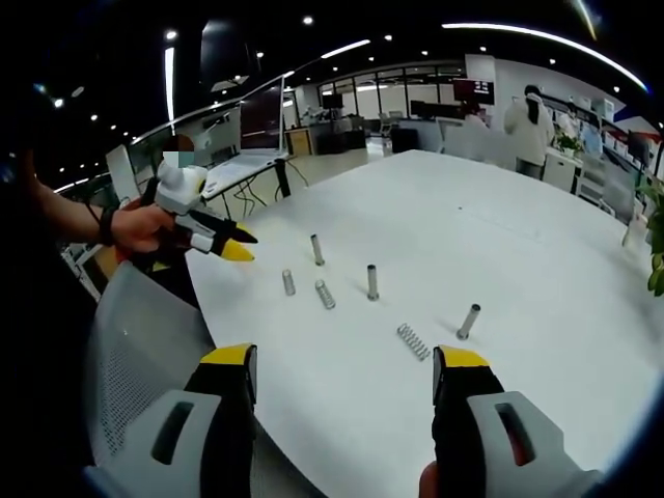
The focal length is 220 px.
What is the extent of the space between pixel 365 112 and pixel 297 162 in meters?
2.617

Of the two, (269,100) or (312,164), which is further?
(312,164)

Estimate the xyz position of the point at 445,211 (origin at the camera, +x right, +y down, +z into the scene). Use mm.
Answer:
(259, -105, 493)

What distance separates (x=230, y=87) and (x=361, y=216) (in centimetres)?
686.8

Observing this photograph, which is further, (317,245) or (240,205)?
(240,205)

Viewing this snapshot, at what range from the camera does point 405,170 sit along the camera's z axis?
78.2cm

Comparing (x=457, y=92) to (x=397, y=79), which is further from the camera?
(x=397, y=79)

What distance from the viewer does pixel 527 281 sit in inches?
10.76

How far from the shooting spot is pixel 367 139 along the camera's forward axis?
5263 millimetres

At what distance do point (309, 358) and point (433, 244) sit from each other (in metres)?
0.298

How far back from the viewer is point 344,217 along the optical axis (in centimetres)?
52.6

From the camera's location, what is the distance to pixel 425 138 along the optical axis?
390.0 cm

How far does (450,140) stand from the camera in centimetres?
104.5

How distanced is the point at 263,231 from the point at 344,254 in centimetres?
24.5

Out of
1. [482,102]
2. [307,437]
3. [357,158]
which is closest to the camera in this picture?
[307,437]

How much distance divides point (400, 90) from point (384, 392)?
6.760 meters

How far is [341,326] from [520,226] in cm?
47.7

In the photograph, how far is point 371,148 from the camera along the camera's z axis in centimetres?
497.6

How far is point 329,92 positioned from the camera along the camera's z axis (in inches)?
204.97

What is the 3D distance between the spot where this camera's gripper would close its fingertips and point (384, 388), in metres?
0.124

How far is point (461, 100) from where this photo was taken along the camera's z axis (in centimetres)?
226.9

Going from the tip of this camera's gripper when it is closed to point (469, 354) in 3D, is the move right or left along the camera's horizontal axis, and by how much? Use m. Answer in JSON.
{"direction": "right", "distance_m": 0.058}

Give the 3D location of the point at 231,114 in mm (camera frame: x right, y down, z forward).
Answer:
(-3123, -4004, 4835)

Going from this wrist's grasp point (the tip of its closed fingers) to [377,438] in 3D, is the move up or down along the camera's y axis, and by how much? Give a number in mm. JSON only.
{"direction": "down", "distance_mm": 121}

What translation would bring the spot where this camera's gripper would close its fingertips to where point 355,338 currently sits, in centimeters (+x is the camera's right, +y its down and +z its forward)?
(1.5, 4.6, 13.8)

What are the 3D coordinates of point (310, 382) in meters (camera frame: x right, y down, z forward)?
(-0.034, 0.148, 0.221)

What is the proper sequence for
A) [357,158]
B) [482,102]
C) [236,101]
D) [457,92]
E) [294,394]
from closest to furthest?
[294,394] → [482,102] → [457,92] → [357,158] → [236,101]
